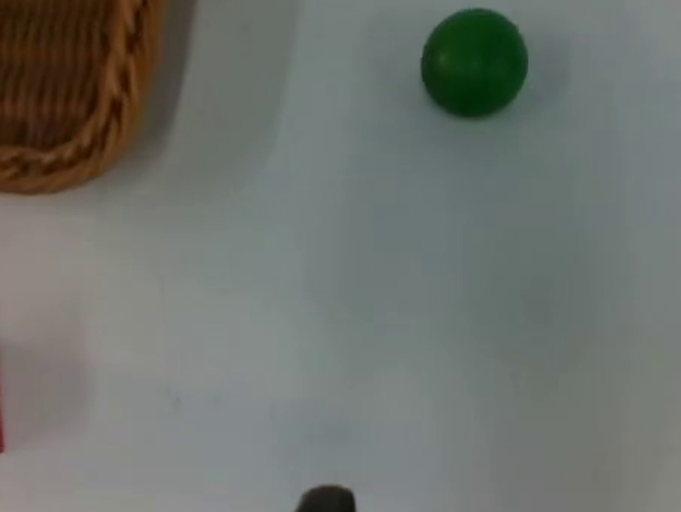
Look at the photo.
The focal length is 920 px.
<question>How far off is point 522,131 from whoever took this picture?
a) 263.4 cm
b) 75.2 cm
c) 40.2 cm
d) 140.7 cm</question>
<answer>c</answer>
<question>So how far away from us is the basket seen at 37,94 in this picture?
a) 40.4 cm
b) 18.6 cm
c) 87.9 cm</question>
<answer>a</answer>
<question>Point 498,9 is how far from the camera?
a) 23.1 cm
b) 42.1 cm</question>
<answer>b</answer>
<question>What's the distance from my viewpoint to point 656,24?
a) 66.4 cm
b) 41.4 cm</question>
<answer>b</answer>
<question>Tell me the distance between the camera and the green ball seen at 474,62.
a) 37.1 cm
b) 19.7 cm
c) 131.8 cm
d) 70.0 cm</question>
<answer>a</answer>
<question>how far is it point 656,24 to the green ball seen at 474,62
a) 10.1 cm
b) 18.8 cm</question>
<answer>a</answer>
